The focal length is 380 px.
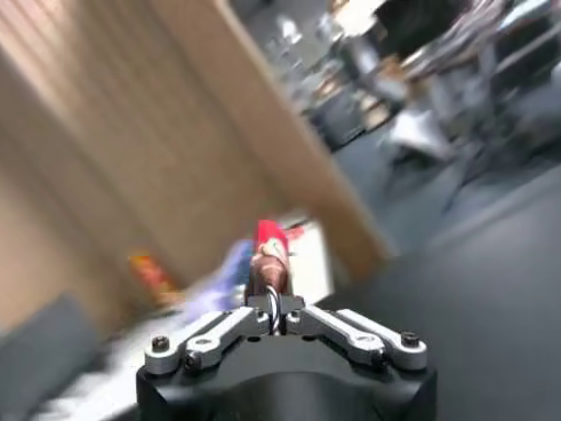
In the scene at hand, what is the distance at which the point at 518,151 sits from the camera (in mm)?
2143

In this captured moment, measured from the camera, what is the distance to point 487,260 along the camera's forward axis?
19.32 inches

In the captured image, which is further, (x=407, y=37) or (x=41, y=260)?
(x=407, y=37)

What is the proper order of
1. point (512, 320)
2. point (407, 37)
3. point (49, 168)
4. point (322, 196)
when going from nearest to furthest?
point (512, 320) → point (322, 196) → point (49, 168) → point (407, 37)

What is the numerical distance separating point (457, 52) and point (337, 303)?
87.04 inches

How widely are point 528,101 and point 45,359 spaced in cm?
362.1

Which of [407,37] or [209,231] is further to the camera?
[407,37]

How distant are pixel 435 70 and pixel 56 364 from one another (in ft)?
7.851

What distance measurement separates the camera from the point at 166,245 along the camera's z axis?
1413 millimetres

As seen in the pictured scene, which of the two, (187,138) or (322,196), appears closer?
(322,196)

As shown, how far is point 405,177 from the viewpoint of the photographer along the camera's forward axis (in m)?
3.337

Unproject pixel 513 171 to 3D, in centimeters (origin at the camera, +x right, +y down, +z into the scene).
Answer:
(137.7, -23.3, 228.9)

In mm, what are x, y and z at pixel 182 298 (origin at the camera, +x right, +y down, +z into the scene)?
(-334, 296, 1254)

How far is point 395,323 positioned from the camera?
49.1cm

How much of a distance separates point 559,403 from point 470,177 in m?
2.478

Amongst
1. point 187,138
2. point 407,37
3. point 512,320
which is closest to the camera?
point 512,320

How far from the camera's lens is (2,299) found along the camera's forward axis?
4.720 feet

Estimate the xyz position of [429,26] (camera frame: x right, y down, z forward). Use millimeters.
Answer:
(765, -946, 1976)

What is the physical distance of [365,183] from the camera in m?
3.912

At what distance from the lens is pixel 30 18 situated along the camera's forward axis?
1.180 meters

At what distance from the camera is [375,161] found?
4.331 m

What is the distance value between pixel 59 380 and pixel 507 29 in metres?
2.290

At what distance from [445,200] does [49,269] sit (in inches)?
90.50
